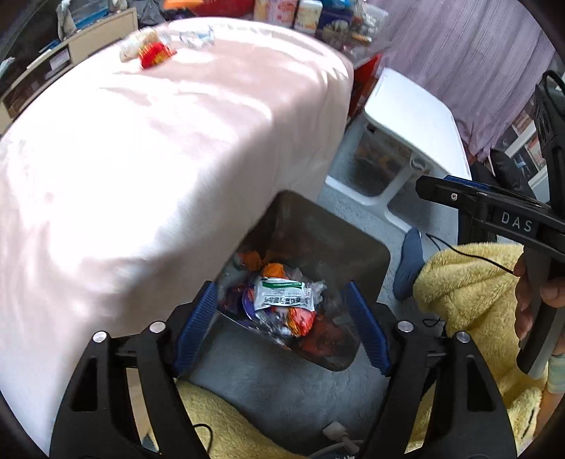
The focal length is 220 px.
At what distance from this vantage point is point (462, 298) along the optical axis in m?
0.26

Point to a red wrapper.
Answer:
(156, 56)

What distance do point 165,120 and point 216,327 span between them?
1.331 ft

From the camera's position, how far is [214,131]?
13.1cm

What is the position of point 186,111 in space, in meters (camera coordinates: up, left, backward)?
(0.088, 0.074, -0.137)

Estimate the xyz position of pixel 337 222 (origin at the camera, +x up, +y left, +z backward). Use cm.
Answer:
(0.7, -7.8, -30.8)

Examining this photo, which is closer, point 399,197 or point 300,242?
point 300,242

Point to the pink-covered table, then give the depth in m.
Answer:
(158, 158), 0.114 m

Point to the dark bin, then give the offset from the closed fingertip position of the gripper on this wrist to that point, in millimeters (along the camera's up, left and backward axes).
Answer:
(317, 282), offset (-85, -76, -328)

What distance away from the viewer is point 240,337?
410 millimetres

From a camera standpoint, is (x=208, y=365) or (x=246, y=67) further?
(x=208, y=365)

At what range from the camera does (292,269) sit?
49.1 centimetres

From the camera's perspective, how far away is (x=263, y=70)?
18.3 cm

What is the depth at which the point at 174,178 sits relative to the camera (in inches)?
4.30

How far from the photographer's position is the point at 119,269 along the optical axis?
3.29 inches

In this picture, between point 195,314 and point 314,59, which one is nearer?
point 195,314

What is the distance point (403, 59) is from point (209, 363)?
6.141ft

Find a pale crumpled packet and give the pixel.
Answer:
(135, 44)

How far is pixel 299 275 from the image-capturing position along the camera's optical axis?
0.48 meters

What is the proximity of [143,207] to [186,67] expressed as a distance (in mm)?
187

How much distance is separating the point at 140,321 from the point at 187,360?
0.221ft

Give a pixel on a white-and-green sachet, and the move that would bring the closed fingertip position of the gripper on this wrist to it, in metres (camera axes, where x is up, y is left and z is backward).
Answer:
(282, 295), offset (-0.096, 0.001, -0.276)
